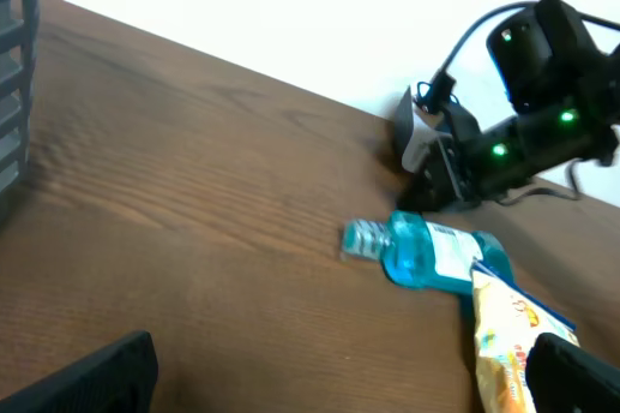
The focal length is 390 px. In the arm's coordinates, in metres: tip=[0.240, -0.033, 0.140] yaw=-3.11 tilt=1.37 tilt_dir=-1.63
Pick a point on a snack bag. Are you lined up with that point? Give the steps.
Snack bag: at (513, 317)
Going straight down, the gripper lands: below the image
Offset right in the image ~ 0.206 m
Offset up in the image ~ 0.148 m
Image right, in the arm's axes = (cos(yaw), sin(yaw)) = (cos(-3.11), sin(-3.11)) = (-1.000, -0.032)
Image up, in the arm's axes = (-sin(yaw), cos(yaw)) = (0.032, -1.000)
Move = offset right * image right + offset up * image up = 0.206 * (-1.000, -0.032) + 0.148 * (0.032, -1.000) = (-0.201, -0.155) m
Goal = tip + move = (0.240, -0.033) + (-0.201, -0.155) = (0.039, -0.188) m
Length of the move = sqrt((-0.201)**2 + (-0.155)**2) = 0.254 m
Lined up (within 0.02 m)? 0.254 >= 0.02, so no
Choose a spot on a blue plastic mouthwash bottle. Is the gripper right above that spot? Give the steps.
Blue plastic mouthwash bottle: at (426, 252)
Going straight down, the gripper lands: below the image
Offset right in the image ~ 0.137 m
Offset up in the image ~ 0.204 m
Image right, in the arm's axes = (cos(yaw), sin(yaw)) = (cos(-3.11), sin(-3.11)) = (-1.000, -0.032)
Image up, in the arm's axes = (-sin(yaw), cos(yaw)) = (0.032, -1.000)
Move = offset right * image right + offset up * image up = 0.137 * (-1.000, -0.032) + 0.204 * (0.032, -1.000) = (-0.130, -0.208) m
Goal = tip + move = (0.240, -0.033) + (-0.130, -0.208) = (0.110, -0.241) m
Length of the move = sqrt((-0.130)**2 + (-0.208)**2) = 0.245 m
Lined up (within 0.02 m)? 0.245 >= 0.02, so no
